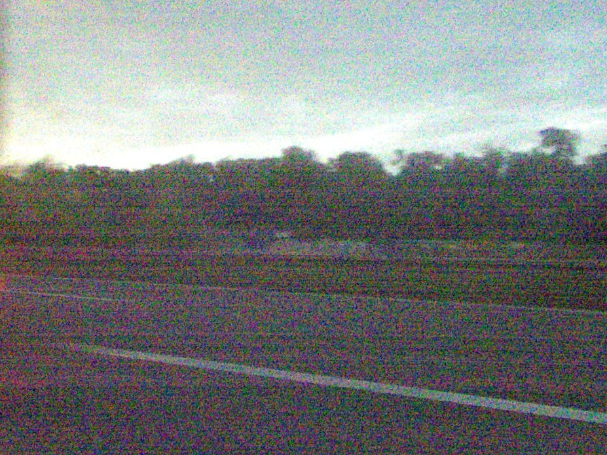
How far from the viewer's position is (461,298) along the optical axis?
1295cm

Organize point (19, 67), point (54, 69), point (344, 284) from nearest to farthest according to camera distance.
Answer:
point (19, 67), point (54, 69), point (344, 284)

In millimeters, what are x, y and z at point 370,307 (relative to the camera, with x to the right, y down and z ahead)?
(1113, 1326, 11554)

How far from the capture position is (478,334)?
28.3 feet

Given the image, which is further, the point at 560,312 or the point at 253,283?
the point at 253,283

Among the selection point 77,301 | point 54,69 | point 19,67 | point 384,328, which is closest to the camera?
point 19,67

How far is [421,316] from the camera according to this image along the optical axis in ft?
33.9

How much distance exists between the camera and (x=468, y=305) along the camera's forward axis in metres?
12.5

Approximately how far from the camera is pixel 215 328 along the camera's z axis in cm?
860

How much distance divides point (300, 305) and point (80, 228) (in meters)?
65.9

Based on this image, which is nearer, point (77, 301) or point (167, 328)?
point (167, 328)

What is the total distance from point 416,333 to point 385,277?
546 cm

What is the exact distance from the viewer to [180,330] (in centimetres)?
828

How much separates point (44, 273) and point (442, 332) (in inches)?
486

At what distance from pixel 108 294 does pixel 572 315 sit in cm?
805

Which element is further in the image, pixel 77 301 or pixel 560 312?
pixel 560 312

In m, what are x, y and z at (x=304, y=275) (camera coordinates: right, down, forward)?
(-0.01, 1.08, 15.14)

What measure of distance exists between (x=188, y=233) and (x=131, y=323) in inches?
1254

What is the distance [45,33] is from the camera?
5647 mm

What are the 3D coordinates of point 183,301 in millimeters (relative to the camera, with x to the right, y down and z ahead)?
(-2154, 1276, 11380)

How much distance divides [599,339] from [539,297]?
3899 millimetres

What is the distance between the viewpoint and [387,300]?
13.0 meters

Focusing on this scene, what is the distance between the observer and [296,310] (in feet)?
34.3
